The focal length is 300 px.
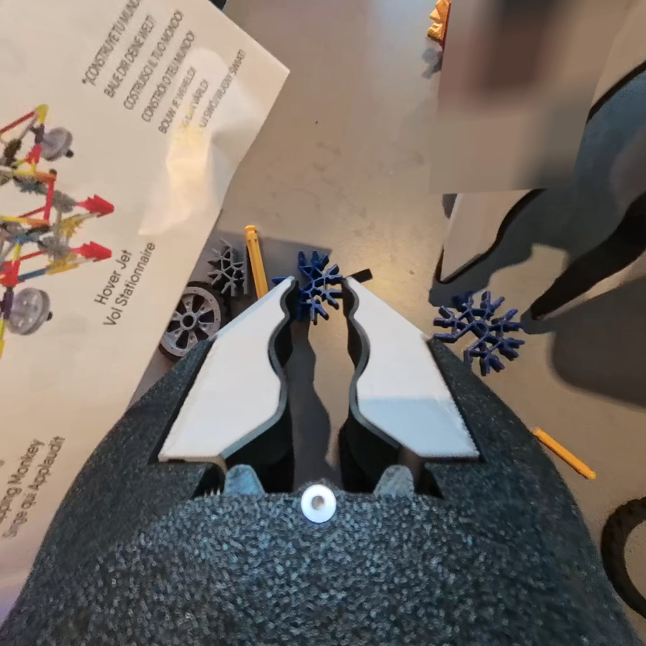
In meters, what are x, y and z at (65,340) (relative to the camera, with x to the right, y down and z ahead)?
(-0.056, 0.004, 0.065)

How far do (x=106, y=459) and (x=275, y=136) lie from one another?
0.181 meters

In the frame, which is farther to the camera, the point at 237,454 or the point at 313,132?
the point at 313,132

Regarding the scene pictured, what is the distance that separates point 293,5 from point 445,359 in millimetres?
244

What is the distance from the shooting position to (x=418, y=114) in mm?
161

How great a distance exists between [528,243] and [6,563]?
0.691ft

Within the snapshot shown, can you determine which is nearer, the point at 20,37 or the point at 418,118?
the point at 20,37

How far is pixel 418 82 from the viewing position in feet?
0.535

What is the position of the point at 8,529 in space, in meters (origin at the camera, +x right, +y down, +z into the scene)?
(-0.070, 0.046, 0.069)

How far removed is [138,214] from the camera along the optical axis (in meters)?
0.069

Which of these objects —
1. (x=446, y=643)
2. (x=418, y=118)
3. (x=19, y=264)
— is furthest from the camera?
(x=418, y=118)

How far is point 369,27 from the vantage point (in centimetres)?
17.3

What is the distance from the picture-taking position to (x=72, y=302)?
65 mm

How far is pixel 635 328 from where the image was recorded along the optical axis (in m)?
0.129

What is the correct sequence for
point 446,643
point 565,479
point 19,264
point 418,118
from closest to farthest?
point 446,643
point 19,264
point 565,479
point 418,118

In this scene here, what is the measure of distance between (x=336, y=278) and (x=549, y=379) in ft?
0.352

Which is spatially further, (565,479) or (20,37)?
(565,479)

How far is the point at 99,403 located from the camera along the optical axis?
6.9 cm

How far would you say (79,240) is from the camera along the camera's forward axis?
65mm

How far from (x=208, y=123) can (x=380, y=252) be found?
0.101 m

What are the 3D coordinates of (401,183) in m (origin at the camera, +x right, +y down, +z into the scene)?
(0.043, -0.076, 0.157)

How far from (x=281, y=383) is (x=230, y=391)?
1.3 cm

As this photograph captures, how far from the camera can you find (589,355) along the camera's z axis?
0.430 feet
